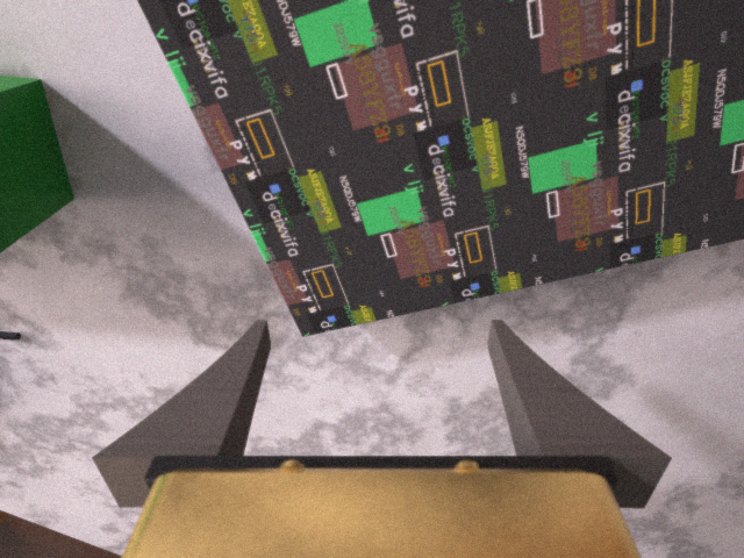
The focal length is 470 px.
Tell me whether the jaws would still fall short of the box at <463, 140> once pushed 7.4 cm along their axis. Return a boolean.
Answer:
False
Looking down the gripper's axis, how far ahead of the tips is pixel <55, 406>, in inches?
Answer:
2.6 in
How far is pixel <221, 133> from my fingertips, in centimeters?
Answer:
7.8 cm
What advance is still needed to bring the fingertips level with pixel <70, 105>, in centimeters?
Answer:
6.6 cm
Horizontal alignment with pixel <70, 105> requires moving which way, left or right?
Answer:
Left
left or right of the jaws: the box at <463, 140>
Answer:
Right
